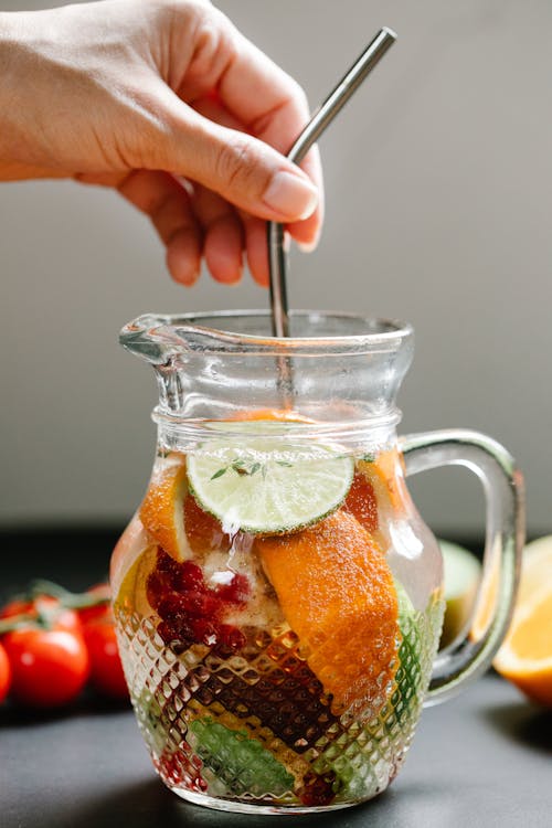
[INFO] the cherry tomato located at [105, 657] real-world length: 3 centimeters
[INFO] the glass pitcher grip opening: 12 centimeters
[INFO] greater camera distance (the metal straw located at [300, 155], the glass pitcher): The metal straw
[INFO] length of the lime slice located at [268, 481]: 5 centimeters
